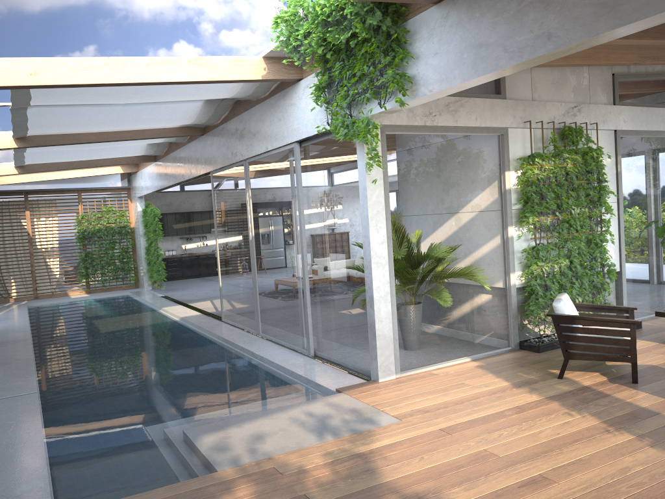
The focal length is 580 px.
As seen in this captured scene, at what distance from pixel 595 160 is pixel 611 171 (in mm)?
565

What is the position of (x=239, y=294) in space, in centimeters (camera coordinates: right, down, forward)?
(-156, 75, 963)

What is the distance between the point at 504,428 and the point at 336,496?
1.61 meters

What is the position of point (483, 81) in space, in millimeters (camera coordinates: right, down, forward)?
(1177, -1309, 4491)

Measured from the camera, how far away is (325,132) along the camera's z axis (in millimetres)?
6256

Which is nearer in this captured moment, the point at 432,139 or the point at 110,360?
the point at 432,139

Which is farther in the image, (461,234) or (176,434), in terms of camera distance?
(461,234)

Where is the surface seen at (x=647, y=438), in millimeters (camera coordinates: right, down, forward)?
(2262, 1354, 4133)

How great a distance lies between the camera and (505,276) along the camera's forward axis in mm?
6869

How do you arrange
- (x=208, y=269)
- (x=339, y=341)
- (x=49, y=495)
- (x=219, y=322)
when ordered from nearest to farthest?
(x=49, y=495) → (x=339, y=341) → (x=219, y=322) → (x=208, y=269)

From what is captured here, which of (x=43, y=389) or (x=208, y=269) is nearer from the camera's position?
(x=43, y=389)

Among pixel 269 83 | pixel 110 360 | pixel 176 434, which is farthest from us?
pixel 110 360

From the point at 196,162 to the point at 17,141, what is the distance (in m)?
3.09

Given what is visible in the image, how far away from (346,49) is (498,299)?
3340 millimetres

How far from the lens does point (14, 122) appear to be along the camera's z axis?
7.92m

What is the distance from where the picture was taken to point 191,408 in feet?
19.0

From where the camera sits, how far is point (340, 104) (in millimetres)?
5950

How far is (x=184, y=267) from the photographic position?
1959 cm

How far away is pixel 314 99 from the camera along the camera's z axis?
6.36m

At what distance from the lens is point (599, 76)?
299 inches

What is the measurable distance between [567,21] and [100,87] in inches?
201

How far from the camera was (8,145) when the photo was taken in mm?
9122

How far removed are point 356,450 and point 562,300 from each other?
2752 mm
